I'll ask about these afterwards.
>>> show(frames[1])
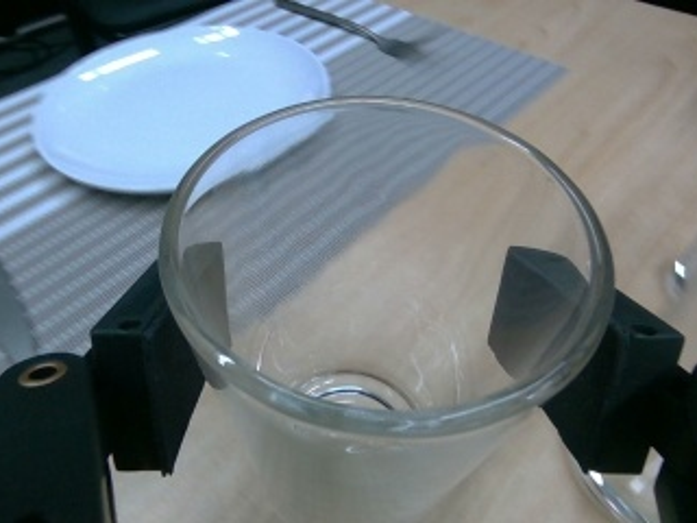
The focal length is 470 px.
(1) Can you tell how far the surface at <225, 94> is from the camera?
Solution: around 350mm
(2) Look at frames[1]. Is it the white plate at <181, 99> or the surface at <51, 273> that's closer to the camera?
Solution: the surface at <51, 273>
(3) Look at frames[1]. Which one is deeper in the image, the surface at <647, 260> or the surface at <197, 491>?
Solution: the surface at <647, 260>
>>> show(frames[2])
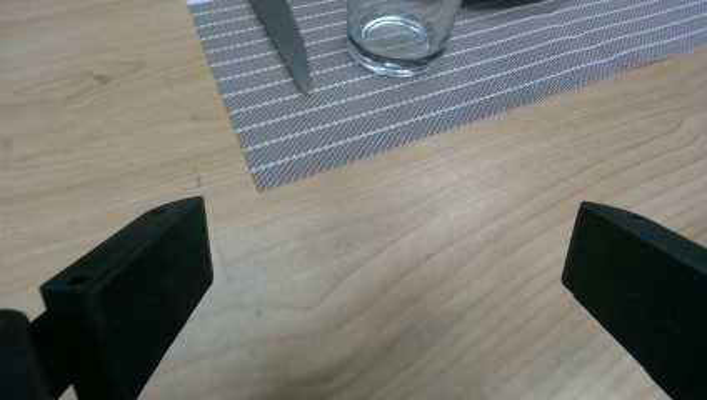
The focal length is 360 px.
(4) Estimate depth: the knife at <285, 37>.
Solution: around 210mm
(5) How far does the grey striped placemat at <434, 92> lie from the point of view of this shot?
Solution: around 198mm
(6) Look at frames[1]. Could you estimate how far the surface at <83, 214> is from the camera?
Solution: around 277mm
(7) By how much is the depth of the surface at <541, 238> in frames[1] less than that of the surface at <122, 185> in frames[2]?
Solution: 70mm
